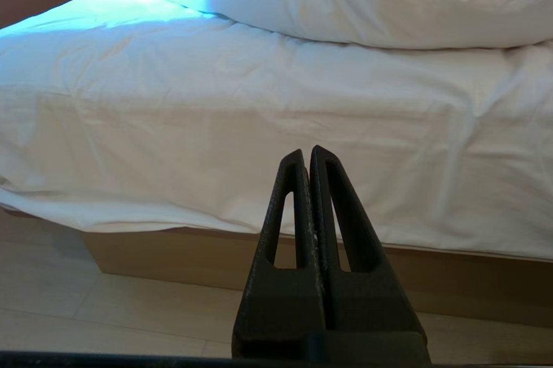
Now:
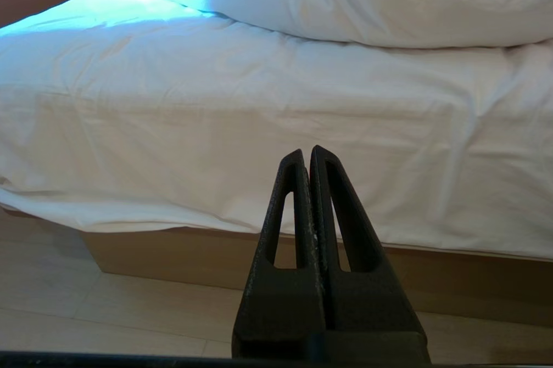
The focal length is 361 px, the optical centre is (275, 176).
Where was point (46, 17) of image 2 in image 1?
[47, 18]
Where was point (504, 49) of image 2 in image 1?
[503, 50]
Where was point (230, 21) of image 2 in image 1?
[231, 22]
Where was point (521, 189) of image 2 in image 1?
[520, 189]
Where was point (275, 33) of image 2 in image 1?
[275, 34]
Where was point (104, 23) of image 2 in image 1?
[105, 24]
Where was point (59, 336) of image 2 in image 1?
[59, 336]
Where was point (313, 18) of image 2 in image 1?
[312, 19]
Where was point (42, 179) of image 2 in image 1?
[42, 179]
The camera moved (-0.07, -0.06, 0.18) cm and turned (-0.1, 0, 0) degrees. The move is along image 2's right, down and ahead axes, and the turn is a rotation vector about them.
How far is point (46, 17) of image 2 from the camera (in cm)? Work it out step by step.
Same point in image 1: (47, 18)
Lens distortion: small
With the camera's turn undone = (47, 18) rotated by (0.1, 0, 0) degrees = (47, 17)
Shift in x = 47 - 46 = 1 px, too small to triangulate
Depth ~ 77.2 cm
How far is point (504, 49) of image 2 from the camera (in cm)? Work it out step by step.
Same point in image 1: (503, 50)
Lens distortion: small
With the camera's turn undone = (503, 50) rotated by (0.1, 0, 0) degrees = (503, 49)
Shift in x = 503 - 504 = -1 px, too small to triangulate
Depth ~ 49.4 cm
